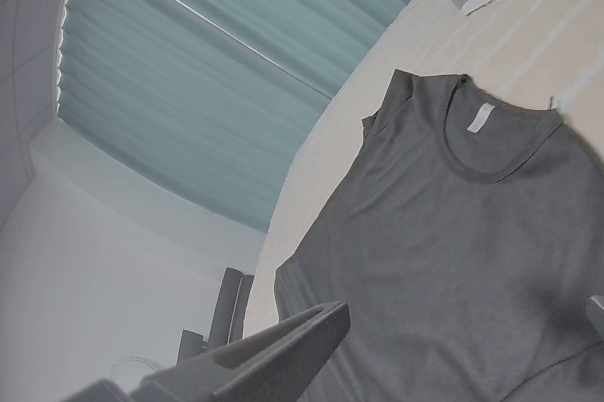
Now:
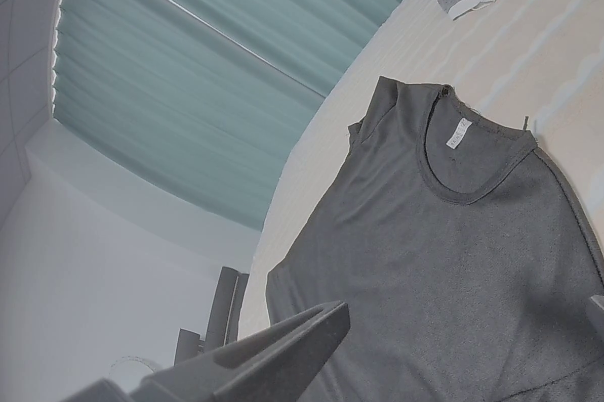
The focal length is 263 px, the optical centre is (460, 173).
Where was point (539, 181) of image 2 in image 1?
[568, 154]
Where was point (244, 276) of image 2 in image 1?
[249, 277]
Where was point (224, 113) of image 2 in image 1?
[231, 113]
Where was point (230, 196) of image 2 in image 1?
[236, 197]
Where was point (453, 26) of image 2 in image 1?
[467, 21]
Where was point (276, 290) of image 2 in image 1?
[285, 286]
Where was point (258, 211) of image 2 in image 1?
[263, 212]
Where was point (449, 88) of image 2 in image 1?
[468, 77]
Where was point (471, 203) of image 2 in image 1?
[497, 181]
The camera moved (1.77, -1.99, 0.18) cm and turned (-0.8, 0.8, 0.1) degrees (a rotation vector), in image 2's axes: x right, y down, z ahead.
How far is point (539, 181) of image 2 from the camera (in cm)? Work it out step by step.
Match in image 1: (568, 154)
Lens distortion: small
With the camera's turn undone = (568, 154) rotated by (0.8, -0.8, -0.1) degrees = (564, 150)
Disparity in y = 150 - 181 = -31 px
Pixels from centre = 150 - 173 = -23 px
Depth = (focal length · move down - pixels from centre · move ahead) / disparity = (263 · (-1.99) - (-23) · 0.18) / (-31) = (-523.37 - (-4.14)) / (-31) = -519.23 / (-31) = 16.7 cm
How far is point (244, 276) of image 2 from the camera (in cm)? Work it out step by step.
Match in image 1: (249, 277)
Lens distortion: too large to triangulate
Depth by eye ≈ 178.9 cm
